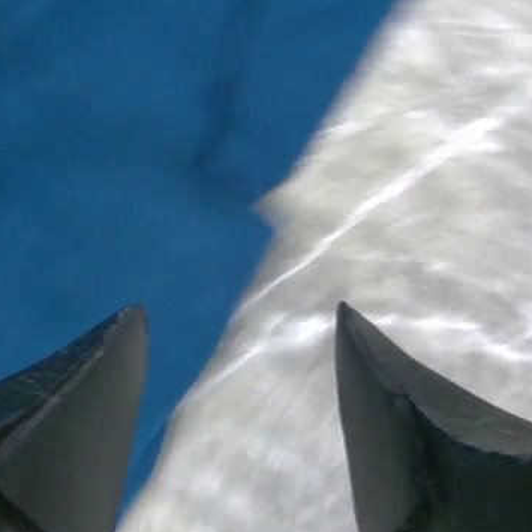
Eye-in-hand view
Relative to the gripper, the marble at x=508, y=191 is on the right.
The forward offset of the marble at x=508, y=191 from the gripper's fingertips along the tool axis is 11.6 cm.
